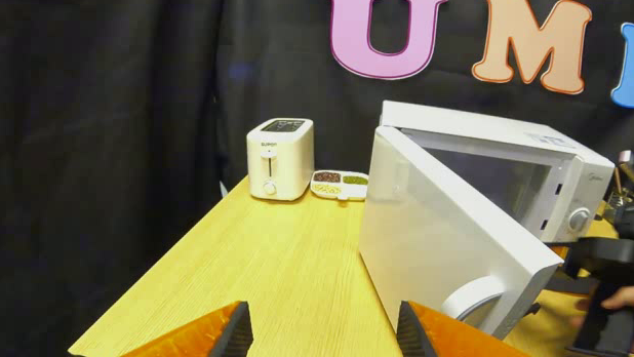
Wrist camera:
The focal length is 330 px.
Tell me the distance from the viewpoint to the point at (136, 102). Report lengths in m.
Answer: about 0.593 metres
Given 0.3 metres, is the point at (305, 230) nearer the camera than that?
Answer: no
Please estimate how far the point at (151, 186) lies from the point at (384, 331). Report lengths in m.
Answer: about 0.599 metres
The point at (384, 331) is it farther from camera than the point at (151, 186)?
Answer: no
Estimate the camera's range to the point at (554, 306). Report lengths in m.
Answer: about 0.375 metres
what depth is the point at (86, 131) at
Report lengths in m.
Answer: about 0.498 metres
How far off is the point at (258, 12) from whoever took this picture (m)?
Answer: about 0.757 metres
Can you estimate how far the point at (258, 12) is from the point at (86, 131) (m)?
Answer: about 0.550 metres
